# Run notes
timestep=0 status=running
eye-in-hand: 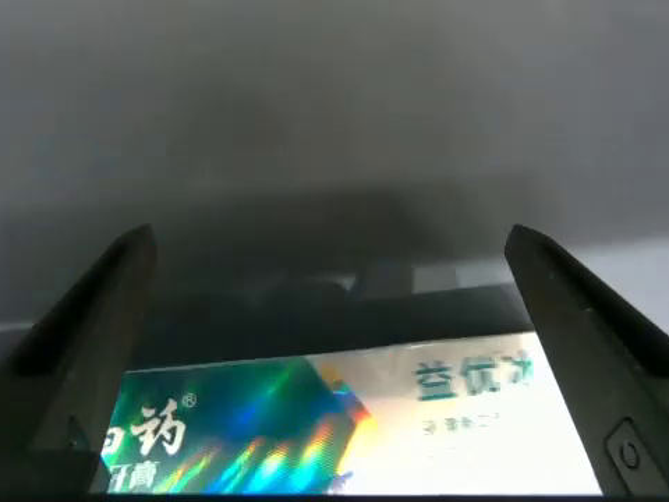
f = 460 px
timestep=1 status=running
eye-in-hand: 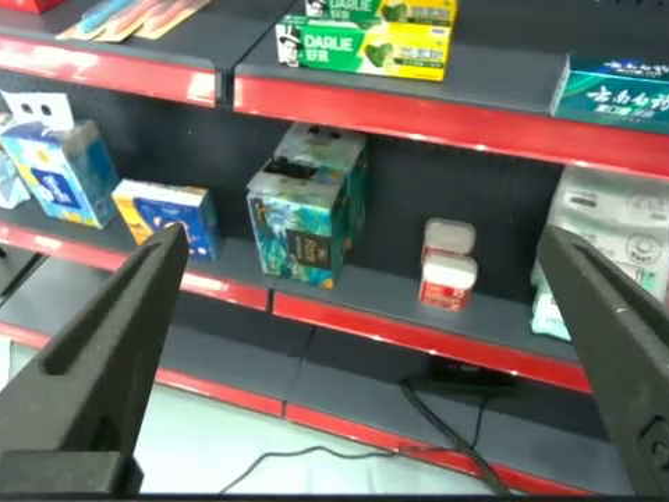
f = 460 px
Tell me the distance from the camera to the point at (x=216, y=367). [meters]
1.104 meters
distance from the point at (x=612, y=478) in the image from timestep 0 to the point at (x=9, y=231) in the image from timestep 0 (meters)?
0.199 meters
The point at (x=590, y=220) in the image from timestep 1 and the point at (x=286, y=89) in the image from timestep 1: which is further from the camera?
the point at (x=590, y=220) in the image from timestep 1
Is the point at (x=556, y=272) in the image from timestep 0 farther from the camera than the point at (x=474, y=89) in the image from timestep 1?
no
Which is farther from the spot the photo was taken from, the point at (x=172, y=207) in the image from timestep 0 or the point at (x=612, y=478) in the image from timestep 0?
the point at (x=172, y=207) in the image from timestep 0
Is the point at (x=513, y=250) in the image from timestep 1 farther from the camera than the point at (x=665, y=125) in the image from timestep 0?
yes
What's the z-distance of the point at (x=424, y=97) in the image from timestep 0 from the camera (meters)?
0.208 meters
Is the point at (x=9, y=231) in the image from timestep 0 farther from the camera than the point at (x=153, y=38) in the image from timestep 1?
no
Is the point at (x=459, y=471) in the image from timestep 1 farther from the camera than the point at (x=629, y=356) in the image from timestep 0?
yes
